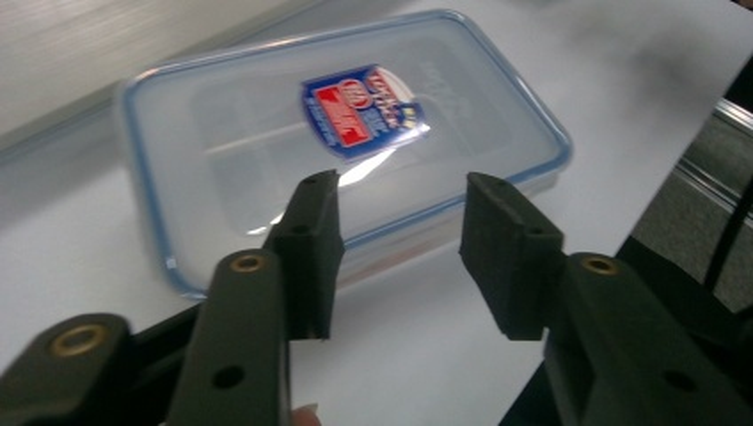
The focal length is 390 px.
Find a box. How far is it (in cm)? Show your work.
Pixel: (338, 151)
Edges: (142, 195), (550, 113)
Size in the image = √((550 - 142)² + (195 - 113)²) = 416 px
True size ≈ 19.5 cm
Depth = focal length × true size / size in the image = 390 × 19.5 / 416 = 18.3 cm
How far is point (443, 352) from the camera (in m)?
0.203
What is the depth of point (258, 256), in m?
0.079
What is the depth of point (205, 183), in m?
0.159
